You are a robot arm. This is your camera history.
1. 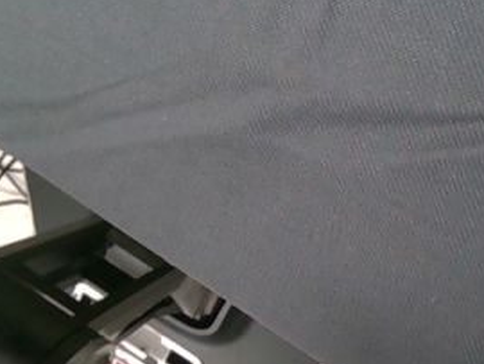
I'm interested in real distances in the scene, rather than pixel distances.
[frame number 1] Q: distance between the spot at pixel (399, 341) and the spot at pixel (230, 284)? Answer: The 3D distance between the spot at pixel (399, 341) and the spot at pixel (230, 284) comes to 2.0in.
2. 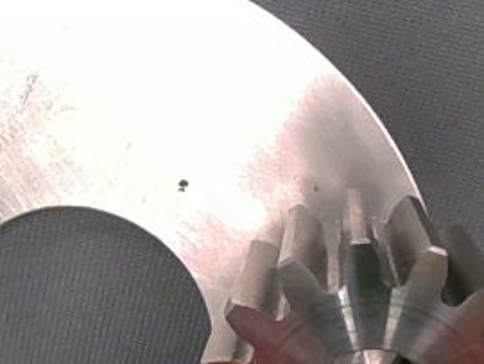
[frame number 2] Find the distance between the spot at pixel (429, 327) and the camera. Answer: The z-distance from the camera to the spot at pixel (429, 327) is 3.0in.
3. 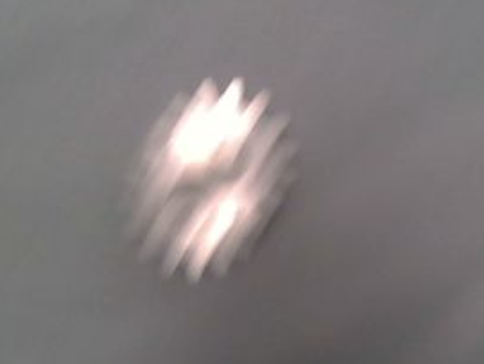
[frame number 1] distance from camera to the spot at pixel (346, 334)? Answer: By my estimate, the spot at pixel (346, 334) is 7.3in from the camera.
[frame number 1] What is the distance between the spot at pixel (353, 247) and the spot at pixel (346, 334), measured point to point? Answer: Going straight from the spot at pixel (353, 247) to the spot at pixel (346, 334) covers 1.0in.
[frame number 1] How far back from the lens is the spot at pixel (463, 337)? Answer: Seen from the camera, the spot at pixel (463, 337) lies at a depth of 6.8in.
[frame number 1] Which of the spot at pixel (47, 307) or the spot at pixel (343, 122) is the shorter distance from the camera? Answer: In the comparison between the spot at pixel (47, 307) and the spot at pixel (343, 122), the closer to the camera is the spot at pixel (343, 122).
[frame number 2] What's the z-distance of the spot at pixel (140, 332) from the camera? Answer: By my estimate, the spot at pixel (140, 332) is 5.4in from the camera.
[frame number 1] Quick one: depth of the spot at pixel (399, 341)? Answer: The spot at pixel (399, 341) is at a depth of 7.1in.
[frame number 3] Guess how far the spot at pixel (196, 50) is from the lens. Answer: Relative to the camera, the spot at pixel (196, 50) sits at a depth of 8.3in.
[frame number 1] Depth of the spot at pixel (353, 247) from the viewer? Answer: The spot at pixel (353, 247) has a depth from the camera of 6.9in.
